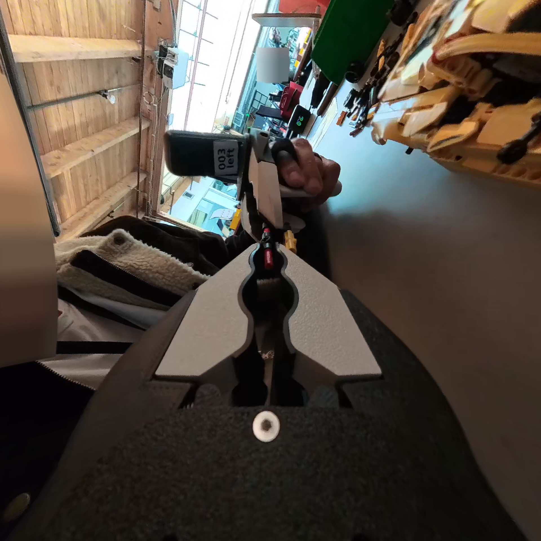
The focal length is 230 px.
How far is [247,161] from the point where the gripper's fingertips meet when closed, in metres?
0.126

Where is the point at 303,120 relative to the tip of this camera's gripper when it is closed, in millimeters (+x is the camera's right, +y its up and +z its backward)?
(121, 531, -674)

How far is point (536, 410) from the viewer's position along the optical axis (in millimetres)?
81

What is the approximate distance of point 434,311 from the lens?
13.0cm

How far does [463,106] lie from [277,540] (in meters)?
0.183

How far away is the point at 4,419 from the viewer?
0.641 ft

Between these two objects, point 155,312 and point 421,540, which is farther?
point 155,312

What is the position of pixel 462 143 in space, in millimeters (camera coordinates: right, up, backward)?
(93, 62, -111)

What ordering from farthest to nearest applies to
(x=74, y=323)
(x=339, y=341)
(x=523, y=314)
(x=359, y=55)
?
(x=359, y=55) → (x=74, y=323) → (x=523, y=314) → (x=339, y=341)

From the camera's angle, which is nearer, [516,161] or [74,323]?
[516,161]

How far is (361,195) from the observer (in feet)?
0.861

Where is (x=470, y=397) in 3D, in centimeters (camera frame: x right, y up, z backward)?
(8.8, -5.6, -10.0)

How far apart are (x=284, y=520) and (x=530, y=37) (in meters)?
0.141

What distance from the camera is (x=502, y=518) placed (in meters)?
0.041

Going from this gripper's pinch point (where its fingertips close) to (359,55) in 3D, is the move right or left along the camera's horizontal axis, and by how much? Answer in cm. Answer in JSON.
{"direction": "right", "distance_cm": 17.1}

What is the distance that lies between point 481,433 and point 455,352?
3.3cm

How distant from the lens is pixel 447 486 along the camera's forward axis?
41mm

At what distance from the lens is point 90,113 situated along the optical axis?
3.608m

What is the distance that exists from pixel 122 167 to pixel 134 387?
6.160m

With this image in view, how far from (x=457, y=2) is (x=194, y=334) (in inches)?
7.26

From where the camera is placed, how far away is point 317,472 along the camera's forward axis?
43mm

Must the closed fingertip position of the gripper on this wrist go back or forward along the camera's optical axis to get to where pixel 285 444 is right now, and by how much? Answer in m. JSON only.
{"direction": "back", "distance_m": 0.105}

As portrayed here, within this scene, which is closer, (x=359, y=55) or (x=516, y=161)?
(x=516, y=161)

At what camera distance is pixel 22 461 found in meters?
0.181

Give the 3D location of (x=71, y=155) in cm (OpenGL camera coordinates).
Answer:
(-291.5, 168.1, -332.4)

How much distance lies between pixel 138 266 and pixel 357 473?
337mm

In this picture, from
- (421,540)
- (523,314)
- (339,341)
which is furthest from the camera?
(523,314)
